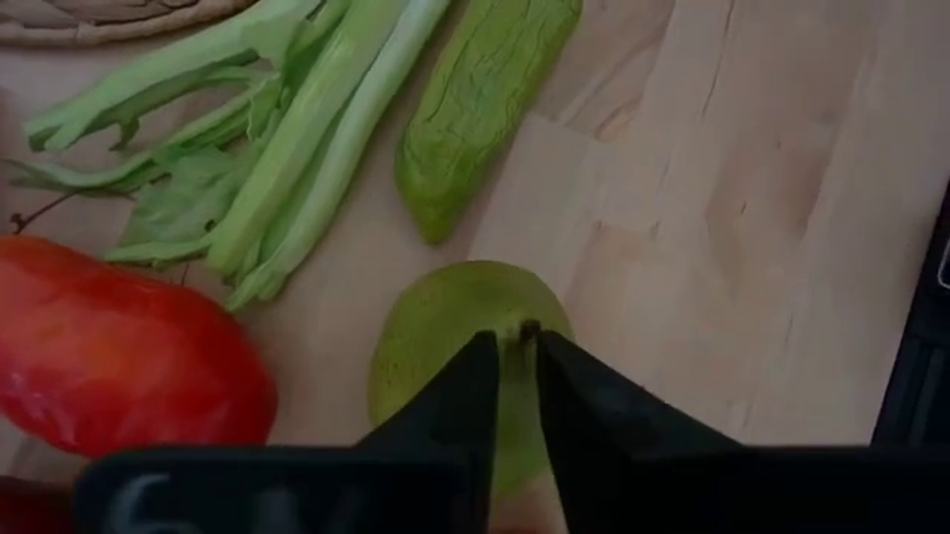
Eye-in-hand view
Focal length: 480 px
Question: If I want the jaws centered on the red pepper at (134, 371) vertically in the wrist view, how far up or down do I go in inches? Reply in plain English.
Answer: In the gripper's frame, the red pepper at (134, 371) sits relative to its pointing line, up or down, at 0.9 inches down.

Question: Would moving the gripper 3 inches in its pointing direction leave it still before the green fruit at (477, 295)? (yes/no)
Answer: no

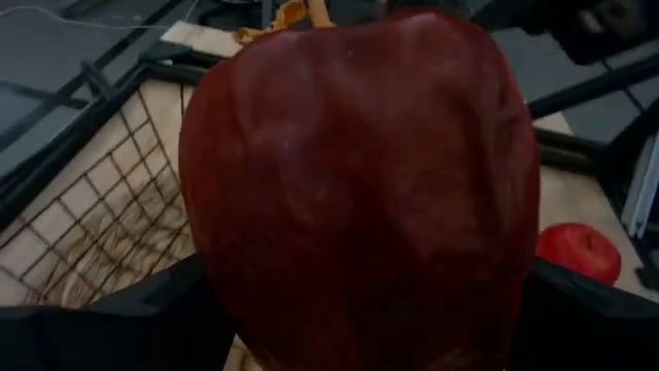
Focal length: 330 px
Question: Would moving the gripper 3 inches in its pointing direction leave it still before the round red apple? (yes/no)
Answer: yes

